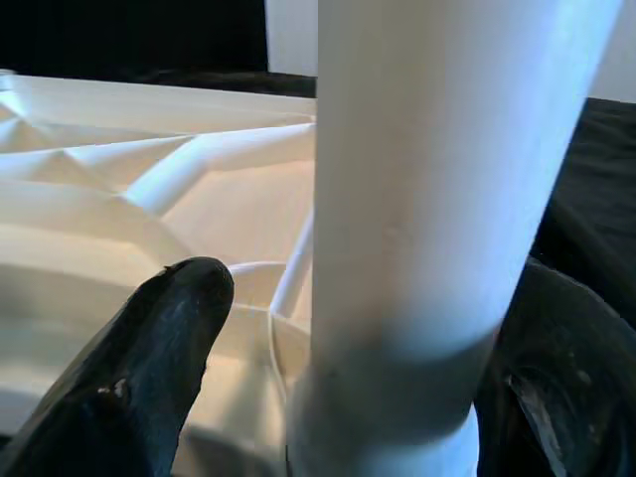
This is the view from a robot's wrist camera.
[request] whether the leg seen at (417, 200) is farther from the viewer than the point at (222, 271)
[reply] No
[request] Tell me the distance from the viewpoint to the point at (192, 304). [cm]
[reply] Approximately 7.8 centimetres.
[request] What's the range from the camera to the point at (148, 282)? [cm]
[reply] About 7.6 centimetres.
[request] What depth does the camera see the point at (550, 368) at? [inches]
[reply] About 2.6 inches from the camera.
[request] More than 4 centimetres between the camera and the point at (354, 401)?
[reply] Yes
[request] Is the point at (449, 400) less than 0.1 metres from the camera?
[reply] Yes
